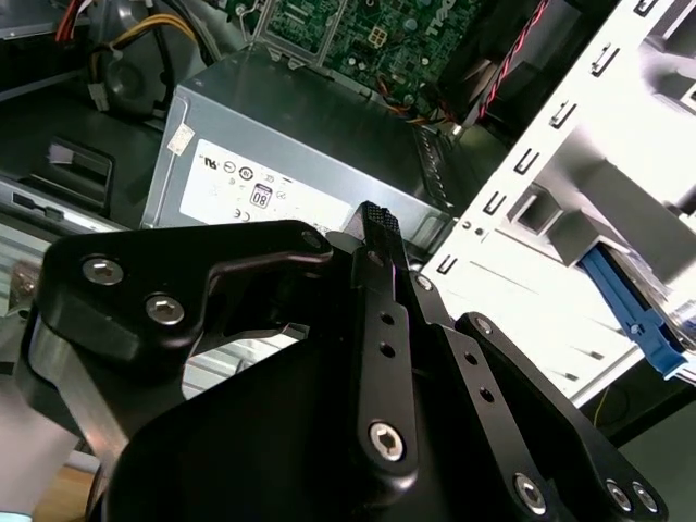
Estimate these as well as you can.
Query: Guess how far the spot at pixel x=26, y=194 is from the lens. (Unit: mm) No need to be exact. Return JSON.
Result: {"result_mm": 207}
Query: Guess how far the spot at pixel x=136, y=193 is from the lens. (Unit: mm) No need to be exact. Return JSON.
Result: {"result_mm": 270}
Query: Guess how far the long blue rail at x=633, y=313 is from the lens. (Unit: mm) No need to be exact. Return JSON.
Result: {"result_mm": 292}
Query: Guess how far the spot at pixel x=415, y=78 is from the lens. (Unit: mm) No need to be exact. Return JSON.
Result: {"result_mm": 307}
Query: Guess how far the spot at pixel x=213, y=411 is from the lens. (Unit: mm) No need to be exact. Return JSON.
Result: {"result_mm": 66}
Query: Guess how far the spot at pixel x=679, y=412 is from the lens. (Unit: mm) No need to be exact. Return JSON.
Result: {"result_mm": 1638}
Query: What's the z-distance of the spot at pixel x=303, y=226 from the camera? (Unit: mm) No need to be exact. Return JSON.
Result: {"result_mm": 118}
